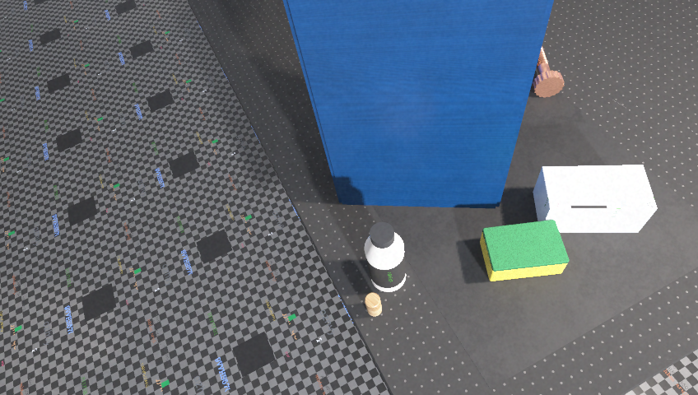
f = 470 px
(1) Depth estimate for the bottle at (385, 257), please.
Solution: ~58cm
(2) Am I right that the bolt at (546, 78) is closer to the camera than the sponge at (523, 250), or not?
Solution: no
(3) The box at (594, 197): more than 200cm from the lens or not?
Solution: no
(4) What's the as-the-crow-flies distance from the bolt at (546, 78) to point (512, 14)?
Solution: ~39cm
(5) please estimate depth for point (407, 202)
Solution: ~72cm
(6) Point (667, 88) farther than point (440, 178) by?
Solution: ~13cm
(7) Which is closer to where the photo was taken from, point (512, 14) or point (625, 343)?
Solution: point (512, 14)
